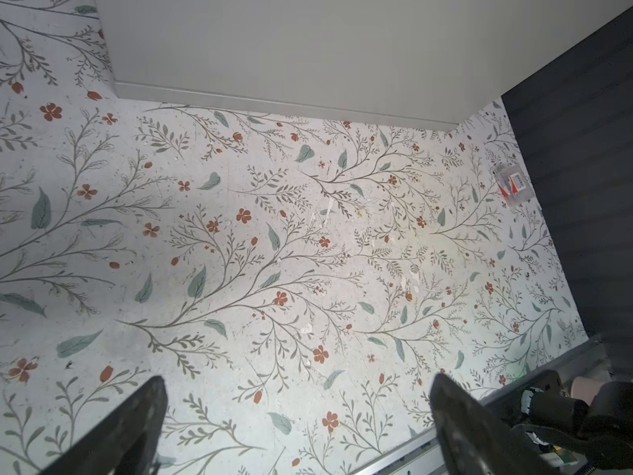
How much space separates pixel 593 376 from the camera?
1.799 ft

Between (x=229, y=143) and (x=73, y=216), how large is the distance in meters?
0.167

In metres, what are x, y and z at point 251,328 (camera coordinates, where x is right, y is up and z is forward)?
(-0.068, -0.088, 0.271)

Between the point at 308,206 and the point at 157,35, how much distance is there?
8.38 inches

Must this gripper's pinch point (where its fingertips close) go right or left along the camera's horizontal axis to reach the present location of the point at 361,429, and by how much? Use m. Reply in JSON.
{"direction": "right", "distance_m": 0.057}

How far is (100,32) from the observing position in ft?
0.879

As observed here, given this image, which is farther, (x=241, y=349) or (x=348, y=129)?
(x=348, y=129)

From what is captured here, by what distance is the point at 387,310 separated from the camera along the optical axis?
0.357 m

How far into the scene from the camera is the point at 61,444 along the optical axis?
0.185m

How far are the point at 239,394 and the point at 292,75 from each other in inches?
12.41

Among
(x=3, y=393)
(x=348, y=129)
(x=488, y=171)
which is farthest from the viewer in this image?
(x=488, y=171)

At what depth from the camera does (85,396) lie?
0.198 metres

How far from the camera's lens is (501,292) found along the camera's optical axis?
1.569 feet

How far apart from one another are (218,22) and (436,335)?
42.3 centimetres

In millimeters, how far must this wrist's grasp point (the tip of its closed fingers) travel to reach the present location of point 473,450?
53

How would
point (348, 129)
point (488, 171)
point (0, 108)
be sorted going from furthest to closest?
point (488, 171), point (348, 129), point (0, 108)

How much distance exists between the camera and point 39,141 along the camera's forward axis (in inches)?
8.71

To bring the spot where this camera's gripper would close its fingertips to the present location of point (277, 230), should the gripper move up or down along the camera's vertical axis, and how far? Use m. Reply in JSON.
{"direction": "up", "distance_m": 0.059}

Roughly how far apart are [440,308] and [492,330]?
0.369 ft

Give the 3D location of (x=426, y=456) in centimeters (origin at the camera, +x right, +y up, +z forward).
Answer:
(13.1, -24.7, 33.2)

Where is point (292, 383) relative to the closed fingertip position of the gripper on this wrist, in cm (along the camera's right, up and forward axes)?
(-1.8, -9.2, 18.4)

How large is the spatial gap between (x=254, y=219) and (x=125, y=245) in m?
0.127

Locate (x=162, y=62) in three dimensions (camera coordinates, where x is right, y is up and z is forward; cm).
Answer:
(-14.5, 15.3, 23.9)

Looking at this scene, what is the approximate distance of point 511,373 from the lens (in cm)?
43.8

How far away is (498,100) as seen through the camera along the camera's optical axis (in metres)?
0.653

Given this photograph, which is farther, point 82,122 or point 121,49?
point 82,122
